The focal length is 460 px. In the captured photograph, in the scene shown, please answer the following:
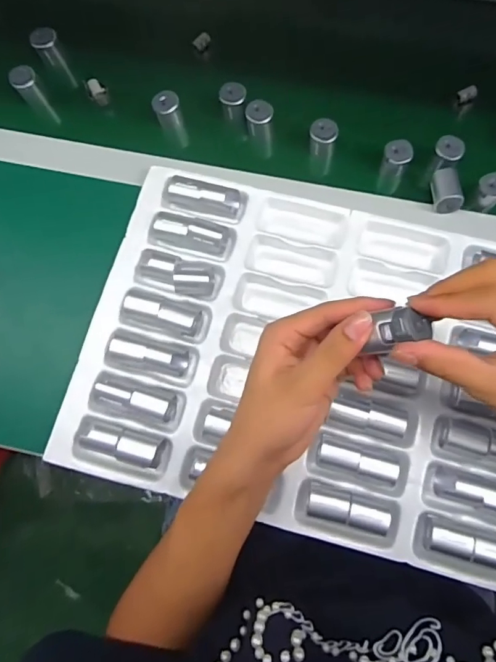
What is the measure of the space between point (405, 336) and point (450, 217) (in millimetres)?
277

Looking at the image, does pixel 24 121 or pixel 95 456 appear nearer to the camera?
pixel 95 456

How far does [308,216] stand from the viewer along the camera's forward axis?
488 millimetres

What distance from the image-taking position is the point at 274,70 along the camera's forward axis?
2.206 ft

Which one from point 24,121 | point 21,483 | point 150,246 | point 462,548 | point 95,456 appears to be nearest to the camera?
point 462,548

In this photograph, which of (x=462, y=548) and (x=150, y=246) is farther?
(x=150, y=246)

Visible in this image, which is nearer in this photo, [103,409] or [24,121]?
[103,409]

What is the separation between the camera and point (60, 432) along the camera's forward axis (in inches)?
17.54

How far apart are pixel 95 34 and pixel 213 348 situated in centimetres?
48.6

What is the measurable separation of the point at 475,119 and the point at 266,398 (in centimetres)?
49.0

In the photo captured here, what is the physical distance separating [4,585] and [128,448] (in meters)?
0.973

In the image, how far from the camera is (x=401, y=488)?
16.42 inches

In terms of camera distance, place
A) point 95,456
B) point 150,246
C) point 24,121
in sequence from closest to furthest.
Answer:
point 95,456 < point 150,246 < point 24,121

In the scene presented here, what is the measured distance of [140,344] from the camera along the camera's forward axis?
1.477 ft

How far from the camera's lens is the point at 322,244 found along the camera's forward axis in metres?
0.482

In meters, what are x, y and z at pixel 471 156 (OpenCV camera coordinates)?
(0.293, -0.229, 0.568)

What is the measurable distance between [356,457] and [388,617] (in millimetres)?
151

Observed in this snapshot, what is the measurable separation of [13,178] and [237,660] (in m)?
0.565

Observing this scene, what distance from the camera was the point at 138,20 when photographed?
0.625m

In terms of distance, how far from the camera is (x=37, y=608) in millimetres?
1141

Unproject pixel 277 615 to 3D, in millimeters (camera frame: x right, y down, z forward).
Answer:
(23, 209, 350)

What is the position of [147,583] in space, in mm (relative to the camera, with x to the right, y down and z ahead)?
(-76, 194, 371)

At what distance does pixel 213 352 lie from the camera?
1.484ft
